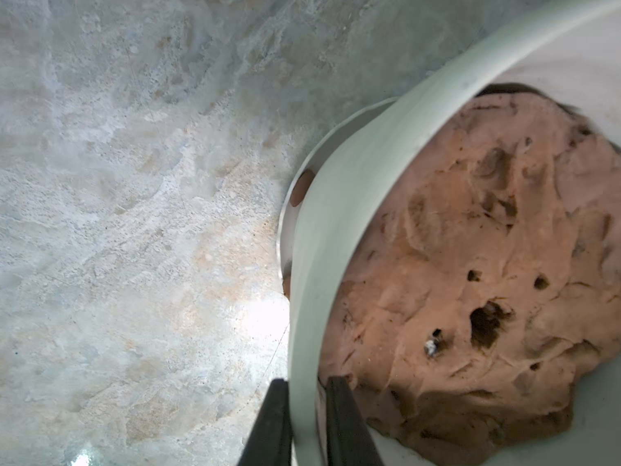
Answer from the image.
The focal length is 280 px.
Query: How far away from the viewer does the bright glare at (260, 320) sit?
Result: about 25.1 cm
Query: Please report the distance between the lens and pixel (415, 374).
Result: about 12.3 cm
Query: Give the depth of pixel (142, 243) relative to the camera.
Result: about 22.9 cm
